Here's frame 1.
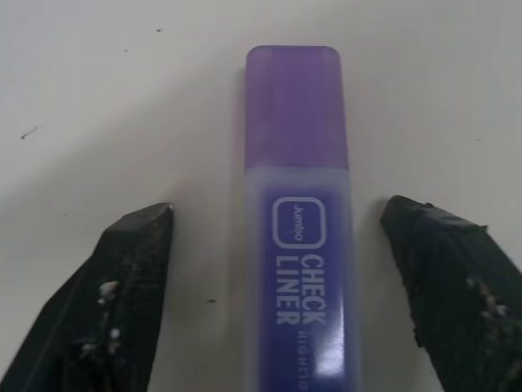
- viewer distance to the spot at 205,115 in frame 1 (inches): 4.5
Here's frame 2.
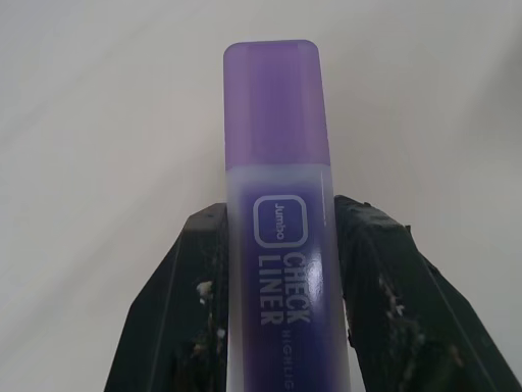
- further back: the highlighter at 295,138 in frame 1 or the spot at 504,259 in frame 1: highlighter at 295,138 in frame 1
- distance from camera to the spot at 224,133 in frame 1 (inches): 4.4
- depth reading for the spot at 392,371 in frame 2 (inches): 2.6
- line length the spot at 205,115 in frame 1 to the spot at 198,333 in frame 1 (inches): 2.3
